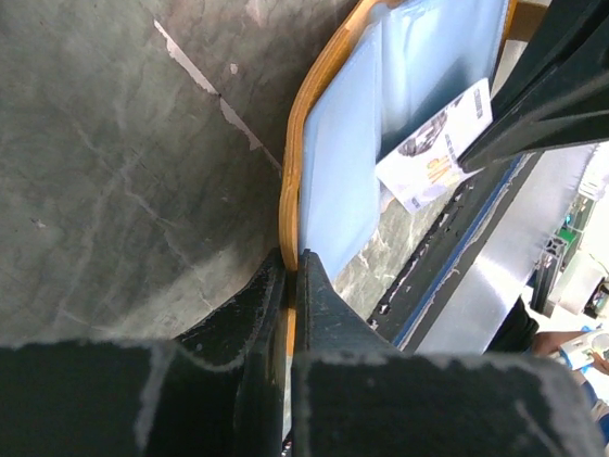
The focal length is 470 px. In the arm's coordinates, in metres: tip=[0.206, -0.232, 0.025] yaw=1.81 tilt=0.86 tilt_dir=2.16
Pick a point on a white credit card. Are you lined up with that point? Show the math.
White credit card: at (417, 172)
Going straight down, the gripper lands at: (256, 233)
Error right in the image: about 0.080 m
Error up in the image: about -0.005 m, after correcting for the viewing angle (in raw pixels, the point is above the landing spot)
Image right, in the arm's axes = (cos(yaw), sin(yaw)) = (cos(1.81), sin(1.81)) = (-0.237, 0.972)
Image up, in the arm's axes = (-sin(yaw), cos(yaw)) = (-0.972, -0.237)
Move = error right * image right + error up * image up = 0.080 * (-0.237, 0.972) + (-0.005) * (-0.972, -0.237) = (-0.014, 0.079) m
Goal = tip + move = (0.206, -0.232) + (-0.014, 0.079) = (0.192, -0.153) m
Distance to move = sqrt((-0.014)^2 + 0.079^2) = 0.080 m
Lined up (within 0.02 m)? 0.080 >= 0.02, so no
